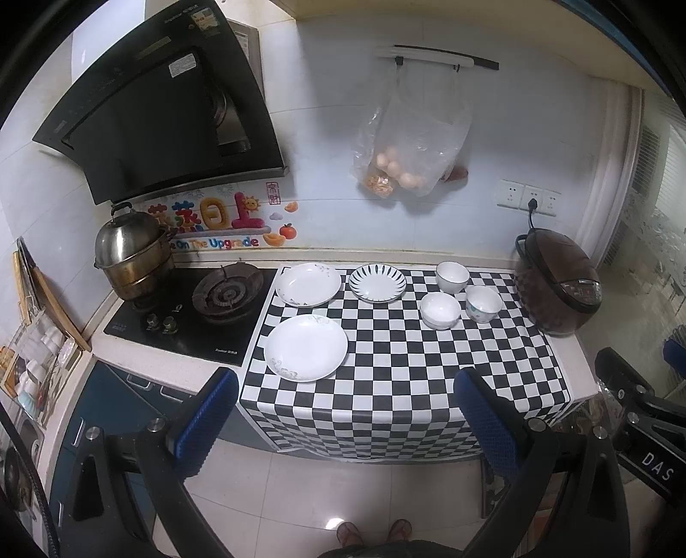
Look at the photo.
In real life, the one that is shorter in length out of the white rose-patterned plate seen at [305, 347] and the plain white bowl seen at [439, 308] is the plain white bowl.
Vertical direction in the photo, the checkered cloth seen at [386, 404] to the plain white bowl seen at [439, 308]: up.
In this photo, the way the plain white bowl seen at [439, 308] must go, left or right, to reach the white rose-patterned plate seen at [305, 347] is left.
